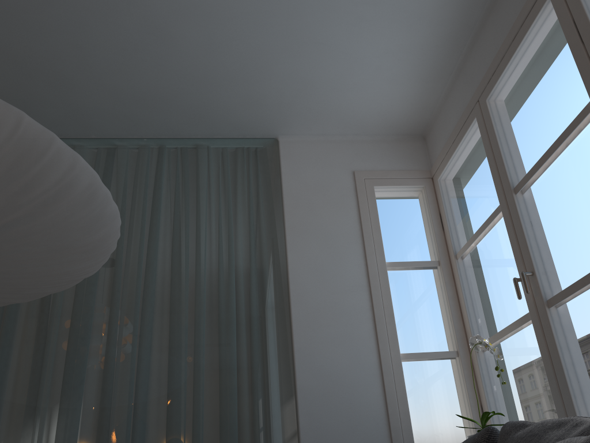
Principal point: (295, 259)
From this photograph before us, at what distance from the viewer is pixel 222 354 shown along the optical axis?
2602 millimetres

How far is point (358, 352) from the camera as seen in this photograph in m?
2.67

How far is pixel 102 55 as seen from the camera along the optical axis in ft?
8.29

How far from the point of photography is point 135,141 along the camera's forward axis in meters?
3.10

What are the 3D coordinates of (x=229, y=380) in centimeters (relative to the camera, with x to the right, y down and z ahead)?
(-33, 61, 255)

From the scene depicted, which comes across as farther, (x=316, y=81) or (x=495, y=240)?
(x=495, y=240)

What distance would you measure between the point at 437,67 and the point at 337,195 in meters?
0.89

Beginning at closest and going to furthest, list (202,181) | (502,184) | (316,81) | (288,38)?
(502,184) < (288,38) < (316,81) < (202,181)

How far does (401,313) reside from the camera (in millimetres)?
29952

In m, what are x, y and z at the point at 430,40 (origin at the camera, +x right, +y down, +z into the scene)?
(0.69, -1.11, 2.59)

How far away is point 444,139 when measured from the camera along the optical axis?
9.82 ft

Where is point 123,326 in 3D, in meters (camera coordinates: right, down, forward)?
(-0.88, 0.34, 2.62)

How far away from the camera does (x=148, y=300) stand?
106 inches

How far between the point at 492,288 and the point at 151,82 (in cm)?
2662

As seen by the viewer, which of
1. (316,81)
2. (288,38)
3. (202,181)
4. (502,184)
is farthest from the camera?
(202,181)

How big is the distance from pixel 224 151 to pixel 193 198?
1.25 ft

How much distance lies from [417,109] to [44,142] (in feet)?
7.60

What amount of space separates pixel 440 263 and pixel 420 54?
1.14 m

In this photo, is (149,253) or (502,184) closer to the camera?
(502,184)

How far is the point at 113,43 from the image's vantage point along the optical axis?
247 centimetres

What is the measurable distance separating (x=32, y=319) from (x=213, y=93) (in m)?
1.53

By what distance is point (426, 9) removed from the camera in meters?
2.41
